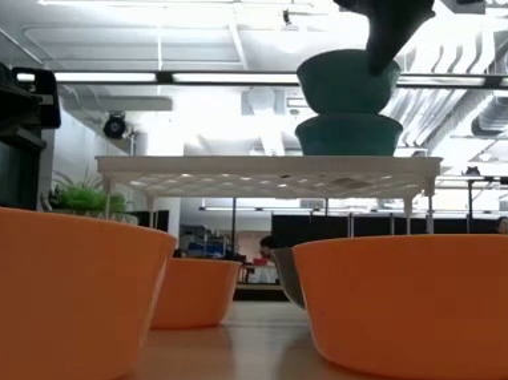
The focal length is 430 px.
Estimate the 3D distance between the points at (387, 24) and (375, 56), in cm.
3.1
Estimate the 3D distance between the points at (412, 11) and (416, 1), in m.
0.022
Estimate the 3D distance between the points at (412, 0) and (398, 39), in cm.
3.8
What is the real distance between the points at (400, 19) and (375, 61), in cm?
4.6
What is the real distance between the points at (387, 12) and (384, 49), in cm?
3.4
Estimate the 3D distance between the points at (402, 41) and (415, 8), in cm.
3.2
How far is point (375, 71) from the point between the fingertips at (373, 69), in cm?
0.4
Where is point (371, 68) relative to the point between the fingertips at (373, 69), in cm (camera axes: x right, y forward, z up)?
-0.2, -0.6, -0.1
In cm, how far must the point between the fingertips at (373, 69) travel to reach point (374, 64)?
0.8
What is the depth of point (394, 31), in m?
0.436
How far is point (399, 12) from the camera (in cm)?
43.1
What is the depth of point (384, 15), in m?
0.429
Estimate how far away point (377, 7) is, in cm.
44.1
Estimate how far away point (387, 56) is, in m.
0.447
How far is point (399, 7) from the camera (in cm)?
42.9
